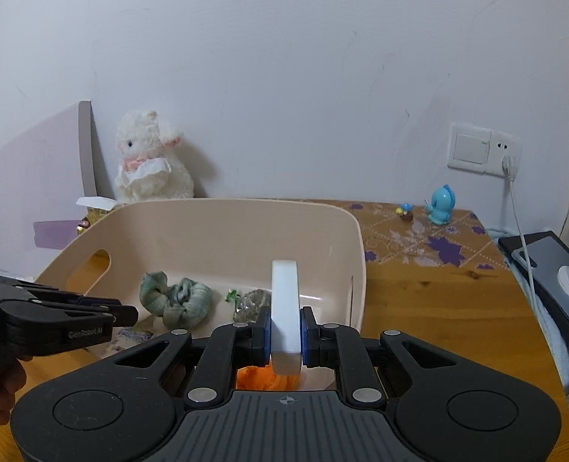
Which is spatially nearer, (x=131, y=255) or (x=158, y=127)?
(x=131, y=255)

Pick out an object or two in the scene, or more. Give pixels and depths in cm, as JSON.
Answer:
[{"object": "beige bin", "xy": [228, 226], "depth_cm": 31.5}]

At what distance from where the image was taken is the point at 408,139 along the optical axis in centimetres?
47.3

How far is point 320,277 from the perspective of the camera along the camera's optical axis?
31.2cm

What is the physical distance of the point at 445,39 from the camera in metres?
0.35

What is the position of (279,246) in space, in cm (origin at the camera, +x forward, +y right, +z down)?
(31.1, -0.5, 1.8)

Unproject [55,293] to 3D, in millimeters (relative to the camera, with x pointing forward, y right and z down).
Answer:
(173, -195, 49)

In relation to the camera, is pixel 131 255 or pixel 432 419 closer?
pixel 432 419

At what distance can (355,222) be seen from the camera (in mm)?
242

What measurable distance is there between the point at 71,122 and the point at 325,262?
0.68 metres

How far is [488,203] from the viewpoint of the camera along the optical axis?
49.4cm

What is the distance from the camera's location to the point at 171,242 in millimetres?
346

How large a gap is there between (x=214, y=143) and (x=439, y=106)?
0.45 meters

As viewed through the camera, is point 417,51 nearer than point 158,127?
Yes

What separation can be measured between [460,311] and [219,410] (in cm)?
33.9

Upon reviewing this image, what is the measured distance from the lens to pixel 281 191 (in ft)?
1.91

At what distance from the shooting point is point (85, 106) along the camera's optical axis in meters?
0.51

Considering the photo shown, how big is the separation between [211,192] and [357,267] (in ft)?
1.54
